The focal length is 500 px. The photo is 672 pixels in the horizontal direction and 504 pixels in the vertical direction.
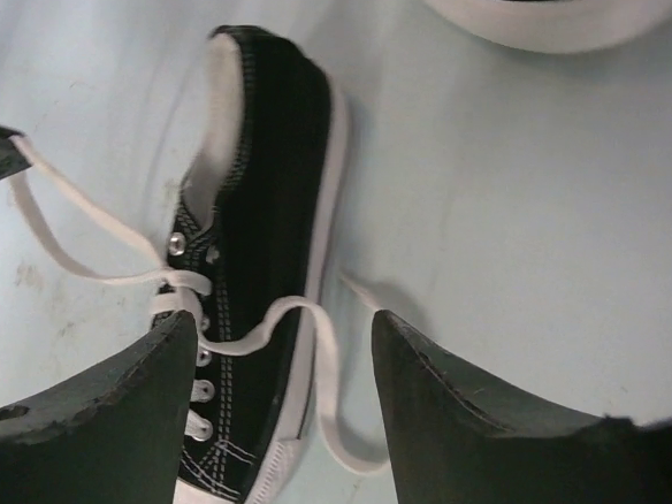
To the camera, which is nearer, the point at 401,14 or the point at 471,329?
the point at 471,329

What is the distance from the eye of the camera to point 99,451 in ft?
0.23

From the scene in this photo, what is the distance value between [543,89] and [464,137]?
1.42 inches

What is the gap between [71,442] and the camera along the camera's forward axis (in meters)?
0.06

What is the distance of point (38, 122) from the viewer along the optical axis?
35.8 cm

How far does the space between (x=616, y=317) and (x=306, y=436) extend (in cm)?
14.1

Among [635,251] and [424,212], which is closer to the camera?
[635,251]

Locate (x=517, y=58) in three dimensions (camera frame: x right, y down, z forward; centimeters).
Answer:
(7.7, -8.3, 22.3)

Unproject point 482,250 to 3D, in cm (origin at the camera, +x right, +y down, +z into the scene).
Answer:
(6.1, -0.1, 21.7)

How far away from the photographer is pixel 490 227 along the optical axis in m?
0.22

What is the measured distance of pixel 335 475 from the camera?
22.9cm

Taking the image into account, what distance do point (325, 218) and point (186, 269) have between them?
6.7cm

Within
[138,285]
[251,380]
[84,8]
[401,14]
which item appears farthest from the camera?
[84,8]

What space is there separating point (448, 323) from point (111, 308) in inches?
8.18

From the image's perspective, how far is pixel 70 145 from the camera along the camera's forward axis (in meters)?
0.34

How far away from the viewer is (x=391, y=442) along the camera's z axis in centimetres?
12.4

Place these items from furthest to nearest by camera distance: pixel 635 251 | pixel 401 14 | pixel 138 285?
pixel 138 285
pixel 401 14
pixel 635 251

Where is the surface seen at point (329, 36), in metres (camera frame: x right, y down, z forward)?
(-0.004, -0.113, 0.263)

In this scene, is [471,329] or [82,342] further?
[82,342]

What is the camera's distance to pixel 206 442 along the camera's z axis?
0.21 meters

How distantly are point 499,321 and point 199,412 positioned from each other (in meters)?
0.14

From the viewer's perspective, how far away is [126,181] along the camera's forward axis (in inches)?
12.23

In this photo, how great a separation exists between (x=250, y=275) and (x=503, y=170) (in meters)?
0.12
